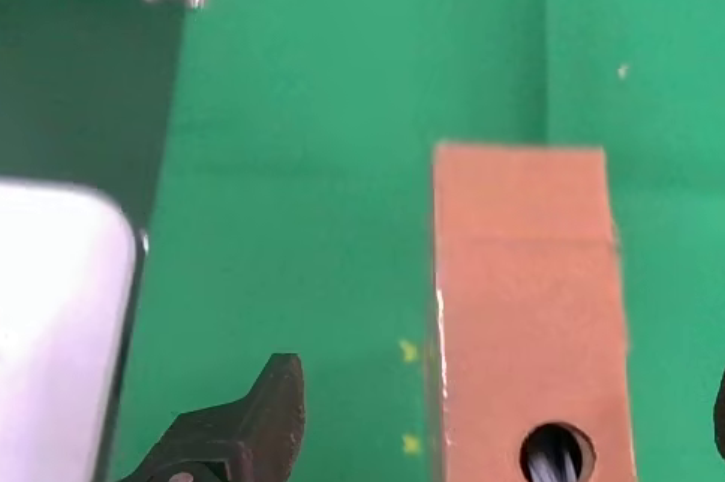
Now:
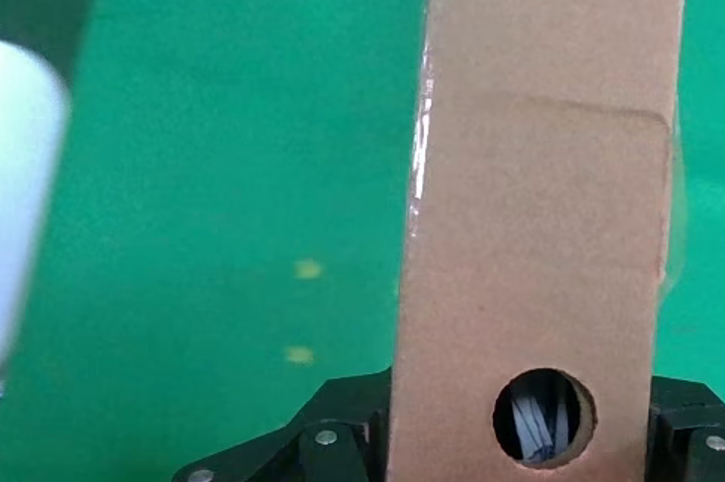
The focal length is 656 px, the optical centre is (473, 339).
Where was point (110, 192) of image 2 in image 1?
[199, 300]
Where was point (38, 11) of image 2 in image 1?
[119, 141]
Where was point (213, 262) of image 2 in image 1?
[310, 356]
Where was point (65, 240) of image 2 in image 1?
[158, 354]
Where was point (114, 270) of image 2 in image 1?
[210, 378]
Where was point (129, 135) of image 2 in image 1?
[214, 242]
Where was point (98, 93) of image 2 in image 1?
[181, 207]
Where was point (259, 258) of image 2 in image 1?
[357, 345]
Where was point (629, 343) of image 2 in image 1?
moved
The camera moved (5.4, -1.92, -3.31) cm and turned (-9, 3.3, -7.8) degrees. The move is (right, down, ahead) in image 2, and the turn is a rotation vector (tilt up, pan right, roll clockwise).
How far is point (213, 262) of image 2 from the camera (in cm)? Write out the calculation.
In image 1: (310, 356)
Lens distortion: small
Without the rotation = (310, 356) rotated by (9, -3.3, 7.8) degrees = (274, 227)
Shift in x = 274 - 213 = 61 px
Pixels from centre = 274 - 473 = -199 px
Depth = (focal length * move right - pixels from centre * move ahead) / shift = (656 * 5.4 - (-199) * (-3.31)) / 61 = (3542.4 - 658.69) / 61 = 2883.71 / 61 = 47.3 cm
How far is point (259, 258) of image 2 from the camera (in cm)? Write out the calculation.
In image 1: (357, 345)
Lens distortion: small
Without the rotation = (357, 345) rotated by (9, -3.3, 7.8) degrees = (323, 222)
Shift in x = 323 - 259 = 64 px
Pixels from centre = 323 - 473 = -150 px
Depth = (focal length * move right - pixels from centre * move ahead) / shift = (656 * 5.4 - (-150) * (-3.31)) / 64 = (3542.4 - 496.5) / 64 = 3045.9 / 64 = 47.6 cm
